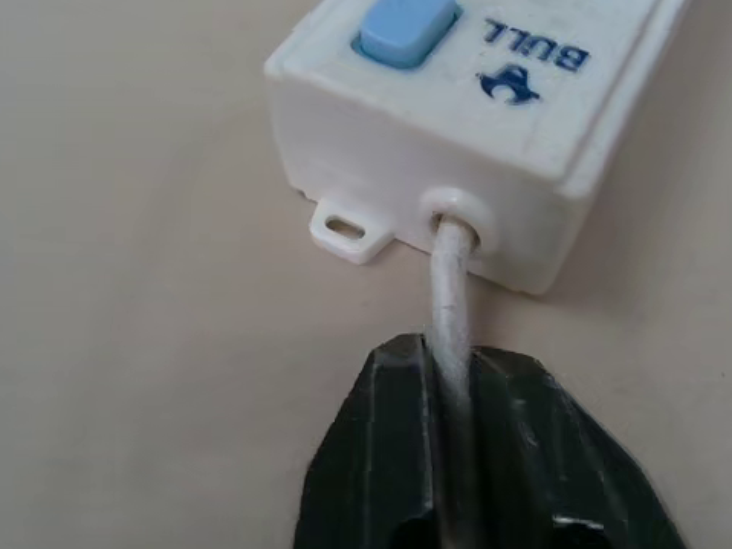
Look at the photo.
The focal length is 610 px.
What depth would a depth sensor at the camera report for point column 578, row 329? Close to 11.6 cm.
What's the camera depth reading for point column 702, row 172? About 13.7 cm from the camera.
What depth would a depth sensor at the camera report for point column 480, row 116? Point column 480, row 116 sits about 10.3 cm away.
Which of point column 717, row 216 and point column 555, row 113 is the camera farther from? Point column 717, row 216 sits farther back.
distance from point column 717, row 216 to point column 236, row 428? 11.2 cm or so.
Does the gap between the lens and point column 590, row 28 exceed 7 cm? Yes
